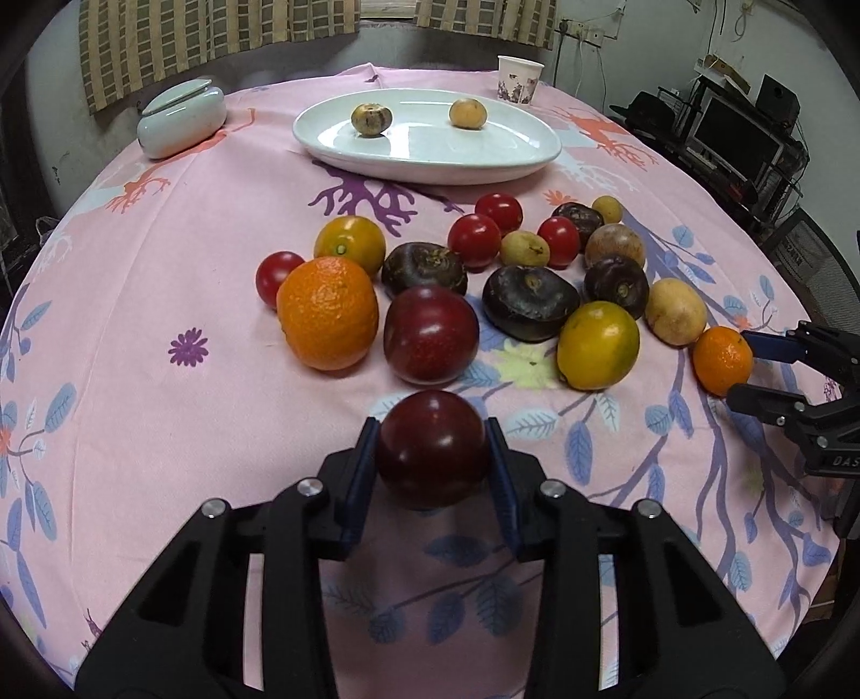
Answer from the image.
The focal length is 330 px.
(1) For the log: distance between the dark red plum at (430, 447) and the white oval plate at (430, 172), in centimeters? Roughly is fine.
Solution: 17
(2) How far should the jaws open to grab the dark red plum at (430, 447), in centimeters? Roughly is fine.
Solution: 4
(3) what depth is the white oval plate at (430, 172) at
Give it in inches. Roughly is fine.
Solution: 8
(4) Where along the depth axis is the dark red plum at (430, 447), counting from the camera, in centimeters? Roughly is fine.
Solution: 9
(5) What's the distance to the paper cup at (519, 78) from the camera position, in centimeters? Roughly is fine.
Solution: 36
